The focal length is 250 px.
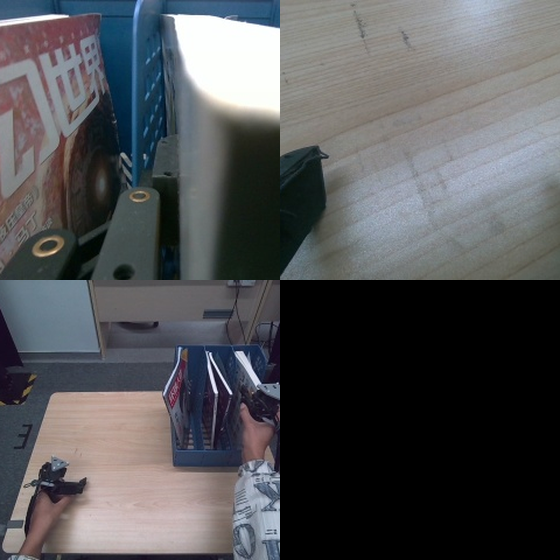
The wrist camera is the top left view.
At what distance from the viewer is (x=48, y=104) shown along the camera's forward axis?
0.12 m

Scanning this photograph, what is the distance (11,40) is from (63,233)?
0.232ft

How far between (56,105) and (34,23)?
35 mm

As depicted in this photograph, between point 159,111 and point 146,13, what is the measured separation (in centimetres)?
6.4

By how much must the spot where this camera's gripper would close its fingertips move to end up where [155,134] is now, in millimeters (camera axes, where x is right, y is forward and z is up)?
(-15, 57, 10)

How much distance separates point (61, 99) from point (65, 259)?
8.4cm

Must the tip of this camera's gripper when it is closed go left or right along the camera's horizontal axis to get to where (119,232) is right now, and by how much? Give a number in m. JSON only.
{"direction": "left", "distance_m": 0.031}

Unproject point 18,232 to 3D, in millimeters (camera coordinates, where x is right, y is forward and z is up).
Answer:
(-44, 100, -34)

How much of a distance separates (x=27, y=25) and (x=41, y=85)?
24 millimetres

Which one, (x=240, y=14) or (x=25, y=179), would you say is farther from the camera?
(x=240, y=14)

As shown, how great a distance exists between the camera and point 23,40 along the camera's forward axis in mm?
104

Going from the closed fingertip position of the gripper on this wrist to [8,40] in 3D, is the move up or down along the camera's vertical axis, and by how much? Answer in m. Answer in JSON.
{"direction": "up", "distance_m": 0.042}

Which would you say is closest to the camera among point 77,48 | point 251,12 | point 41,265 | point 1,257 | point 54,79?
point 41,265

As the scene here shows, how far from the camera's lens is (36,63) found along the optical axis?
0.364 ft

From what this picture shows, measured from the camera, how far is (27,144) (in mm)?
105

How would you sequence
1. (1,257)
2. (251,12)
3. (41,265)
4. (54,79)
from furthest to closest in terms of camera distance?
(251,12) → (54,79) → (1,257) → (41,265)

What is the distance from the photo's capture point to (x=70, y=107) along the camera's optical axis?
0.449ft

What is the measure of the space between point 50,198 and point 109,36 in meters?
0.14

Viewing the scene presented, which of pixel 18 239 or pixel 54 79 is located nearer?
pixel 18 239

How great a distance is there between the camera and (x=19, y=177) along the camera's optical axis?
0.329 feet

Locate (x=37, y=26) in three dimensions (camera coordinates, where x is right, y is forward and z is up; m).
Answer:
(-0.041, 0.112, 0.047)

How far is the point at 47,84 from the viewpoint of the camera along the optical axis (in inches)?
4.64

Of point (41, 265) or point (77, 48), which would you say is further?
point (77, 48)

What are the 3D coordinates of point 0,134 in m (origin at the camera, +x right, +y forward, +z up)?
(-0.046, 0.092, 0.002)

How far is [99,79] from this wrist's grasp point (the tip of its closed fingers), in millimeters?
103

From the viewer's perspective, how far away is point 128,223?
70mm

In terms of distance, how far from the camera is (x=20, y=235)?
10.1 centimetres
